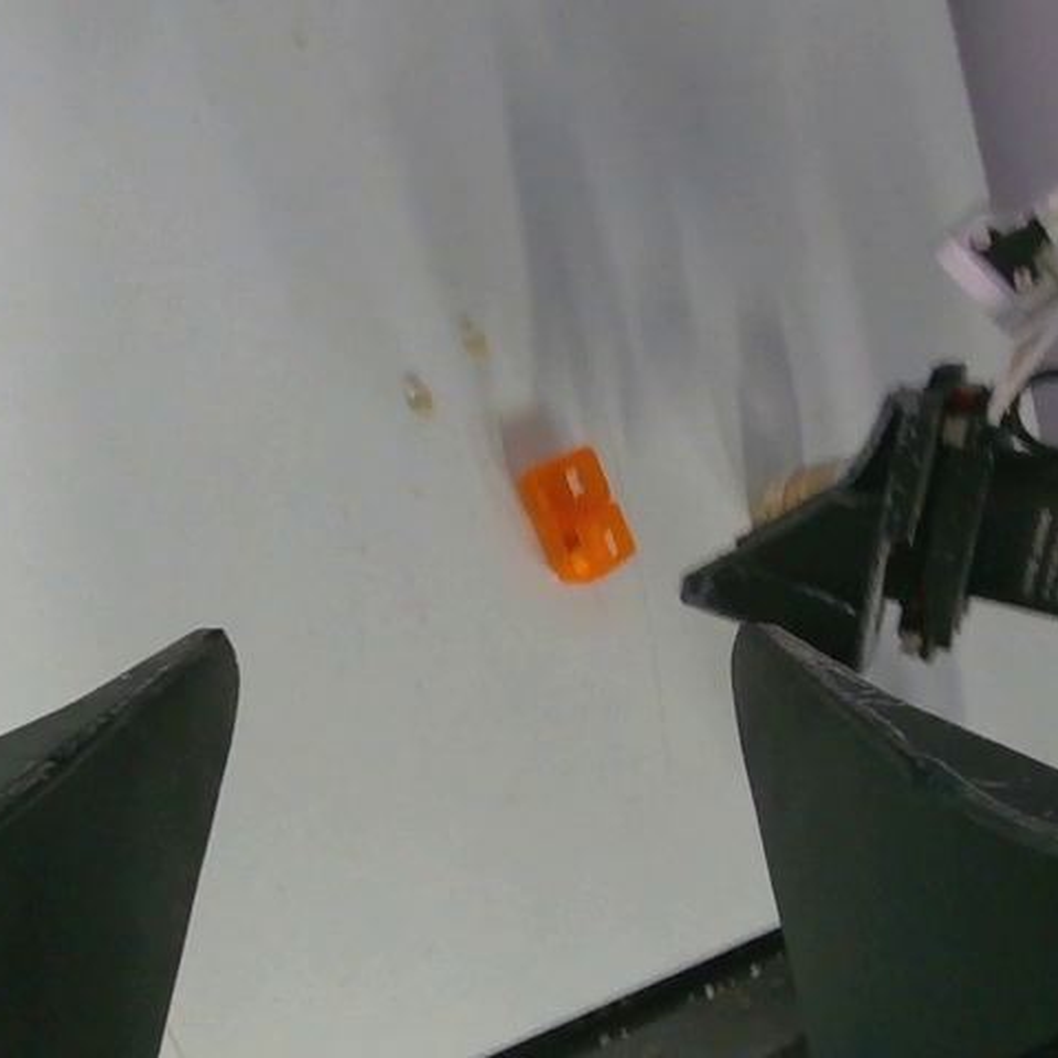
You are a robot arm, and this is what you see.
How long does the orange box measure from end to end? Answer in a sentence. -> The maximum extent of the orange box is roughly 5.8 centimeters.
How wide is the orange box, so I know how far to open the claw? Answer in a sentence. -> For the orange box, the width is 4.0 centimeters.
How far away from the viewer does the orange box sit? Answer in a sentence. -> The scene depth at the orange box is 43.9 centimeters.
